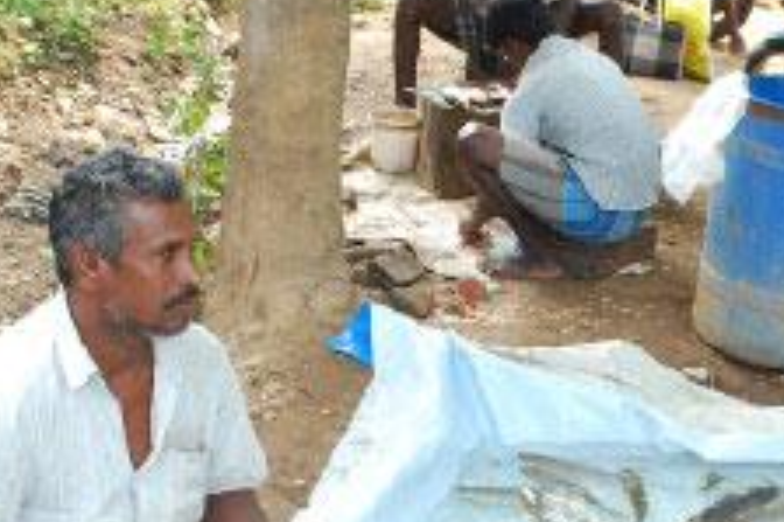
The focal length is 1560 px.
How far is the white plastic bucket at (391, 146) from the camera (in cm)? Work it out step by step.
Opposite edges: (396, 107), (396, 177)
True span across the view ≈ 33.2 cm
Apparent span = 177 - 107 = 70 px
Distance = focal length · true span / apparent span = 1560 · 33.2 / 70 = 739.9 cm
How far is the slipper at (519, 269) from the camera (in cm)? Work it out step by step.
Opposite edges: (484, 268), (562, 268)
True span across the view ≈ 32.0 cm
Apparent span = 562 - 484 = 78 px
Distance = focal length · true span / apparent span = 1560 · 32.0 / 78 = 640.0 cm
